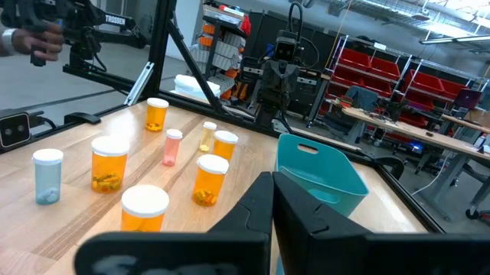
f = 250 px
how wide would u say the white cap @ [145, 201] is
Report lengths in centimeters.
roughly 4.4 centimeters

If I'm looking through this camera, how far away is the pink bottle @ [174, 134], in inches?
About 16.6 inches.

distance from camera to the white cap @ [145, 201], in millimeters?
The depth is 243 millimeters.

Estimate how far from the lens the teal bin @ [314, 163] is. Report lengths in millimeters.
Estimated at 552 millimeters.

